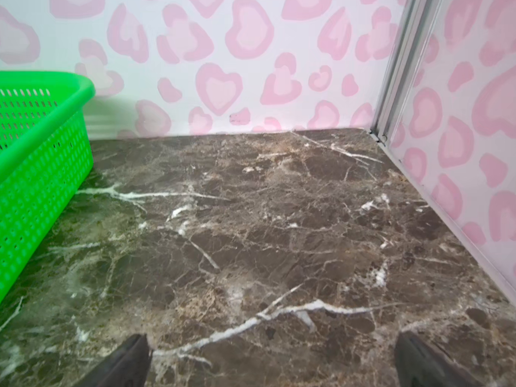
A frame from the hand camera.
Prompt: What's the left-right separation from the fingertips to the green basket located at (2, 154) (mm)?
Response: 192 mm to the left.

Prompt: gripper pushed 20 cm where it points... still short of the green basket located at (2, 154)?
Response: No.

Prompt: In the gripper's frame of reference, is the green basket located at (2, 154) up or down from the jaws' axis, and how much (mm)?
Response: 35 mm up.

